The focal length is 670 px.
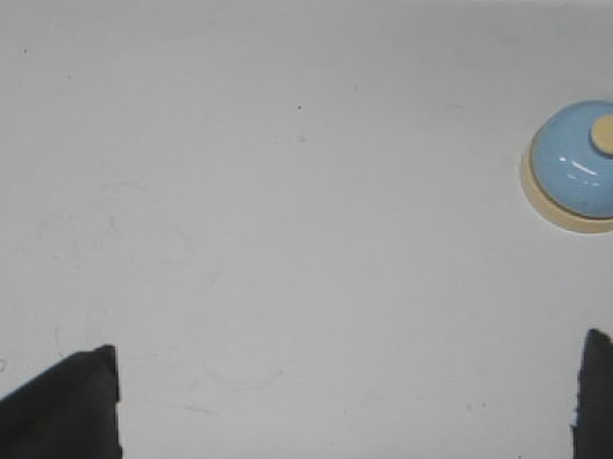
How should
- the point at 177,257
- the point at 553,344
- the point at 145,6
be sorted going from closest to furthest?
the point at 553,344 → the point at 177,257 → the point at 145,6

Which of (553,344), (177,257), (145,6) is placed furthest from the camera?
(145,6)

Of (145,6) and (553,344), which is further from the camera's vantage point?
(145,6)

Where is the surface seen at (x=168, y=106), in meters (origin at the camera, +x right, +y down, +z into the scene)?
(-0.075, -0.067, 0.376)

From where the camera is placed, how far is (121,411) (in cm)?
31.5

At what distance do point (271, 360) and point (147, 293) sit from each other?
0.071 metres

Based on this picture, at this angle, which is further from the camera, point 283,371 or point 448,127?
point 448,127

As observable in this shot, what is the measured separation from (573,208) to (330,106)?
138 millimetres

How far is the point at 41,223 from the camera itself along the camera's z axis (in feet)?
1.167

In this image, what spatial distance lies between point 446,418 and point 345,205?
0.378 ft

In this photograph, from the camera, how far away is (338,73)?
0.376 m

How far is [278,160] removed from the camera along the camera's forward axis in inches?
14.09

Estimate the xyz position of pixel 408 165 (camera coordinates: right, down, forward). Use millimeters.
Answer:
(54, -34, 350)

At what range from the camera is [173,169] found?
361 millimetres

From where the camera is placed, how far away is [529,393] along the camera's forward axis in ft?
0.987

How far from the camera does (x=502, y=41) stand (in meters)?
0.375

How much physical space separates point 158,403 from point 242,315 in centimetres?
5.5

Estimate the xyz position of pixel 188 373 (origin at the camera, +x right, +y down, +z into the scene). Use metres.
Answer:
(-0.055, 0.067, 0.319)

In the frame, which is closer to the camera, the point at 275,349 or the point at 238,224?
the point at 275,349

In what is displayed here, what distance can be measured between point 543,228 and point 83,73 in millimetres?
265

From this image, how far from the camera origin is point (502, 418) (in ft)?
0.978

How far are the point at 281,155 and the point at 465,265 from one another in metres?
0.112

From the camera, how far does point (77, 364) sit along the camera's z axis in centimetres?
9.6
